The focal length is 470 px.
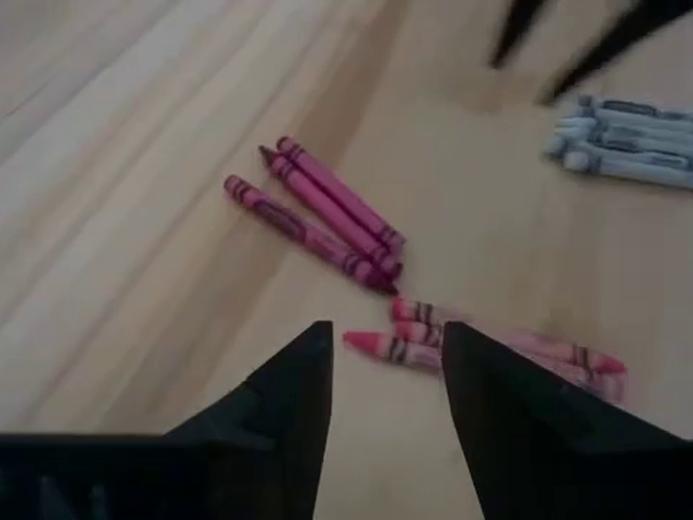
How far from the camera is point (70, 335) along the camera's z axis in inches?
7.01

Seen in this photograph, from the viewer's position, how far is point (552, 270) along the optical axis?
7.90 inches

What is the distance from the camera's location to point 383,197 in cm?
21.8

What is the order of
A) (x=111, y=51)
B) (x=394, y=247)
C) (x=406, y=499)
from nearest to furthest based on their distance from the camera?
(x=406, y=499) → (x=394, y=247) → (x=111, y=51)

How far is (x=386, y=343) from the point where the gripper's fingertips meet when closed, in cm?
6.8

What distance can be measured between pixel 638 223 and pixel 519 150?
6.5cm

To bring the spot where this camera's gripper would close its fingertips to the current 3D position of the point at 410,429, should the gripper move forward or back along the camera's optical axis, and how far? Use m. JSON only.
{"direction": "forward", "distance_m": 0.055}

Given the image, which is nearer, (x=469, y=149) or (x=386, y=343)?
(x=386, y=343)

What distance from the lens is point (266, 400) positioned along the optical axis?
0.221 feet

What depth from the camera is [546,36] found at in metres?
0.287

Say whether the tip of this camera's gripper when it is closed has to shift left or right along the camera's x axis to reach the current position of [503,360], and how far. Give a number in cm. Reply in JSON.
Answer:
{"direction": "right", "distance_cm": 1.7}

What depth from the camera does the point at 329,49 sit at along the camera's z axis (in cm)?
27.3

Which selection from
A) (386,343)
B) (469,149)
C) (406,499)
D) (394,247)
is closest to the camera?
(406,499)

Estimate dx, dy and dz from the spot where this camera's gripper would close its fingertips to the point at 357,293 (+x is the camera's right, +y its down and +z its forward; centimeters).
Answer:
(-0.6, -0.6, 8.2)

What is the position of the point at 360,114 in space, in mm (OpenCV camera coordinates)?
(7, -76, 246)

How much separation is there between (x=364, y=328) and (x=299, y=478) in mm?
117

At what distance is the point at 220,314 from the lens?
0.607ft

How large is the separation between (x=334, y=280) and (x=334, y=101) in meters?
0.108

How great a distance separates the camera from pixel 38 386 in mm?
168

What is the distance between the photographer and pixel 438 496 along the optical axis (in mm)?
154

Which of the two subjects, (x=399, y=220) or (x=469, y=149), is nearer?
(x=399, y=220)

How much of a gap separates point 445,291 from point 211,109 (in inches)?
5.99

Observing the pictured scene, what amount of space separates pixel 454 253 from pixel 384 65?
0.418 feet

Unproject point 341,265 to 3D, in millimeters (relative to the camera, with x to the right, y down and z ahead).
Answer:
(-2, 2, 195)

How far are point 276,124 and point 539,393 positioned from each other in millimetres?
203

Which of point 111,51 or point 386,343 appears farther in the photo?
point 111,51

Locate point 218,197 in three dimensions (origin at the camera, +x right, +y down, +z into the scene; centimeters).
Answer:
(-5.8, -2.9, 21.5)
